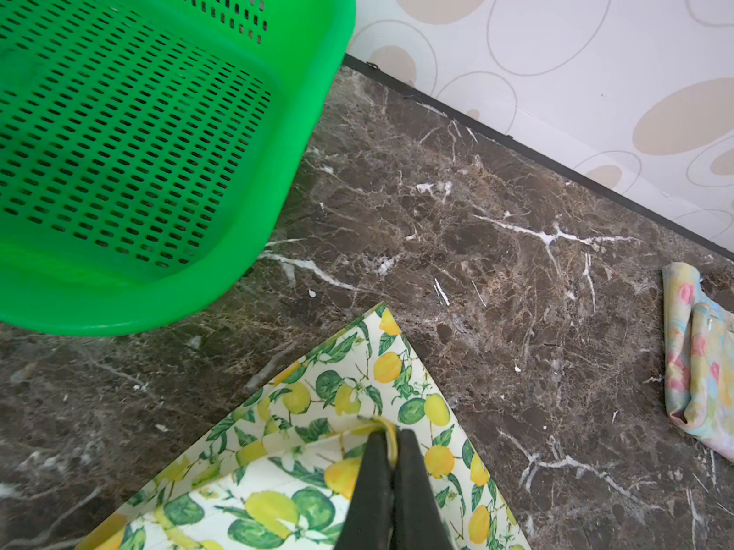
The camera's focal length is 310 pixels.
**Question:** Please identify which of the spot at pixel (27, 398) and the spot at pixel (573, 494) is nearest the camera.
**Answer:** the spot at pixel (27, 398)

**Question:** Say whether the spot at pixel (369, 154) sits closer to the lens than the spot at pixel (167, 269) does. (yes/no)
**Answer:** no

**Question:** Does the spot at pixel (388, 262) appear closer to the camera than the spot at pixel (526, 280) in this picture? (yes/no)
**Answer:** yes

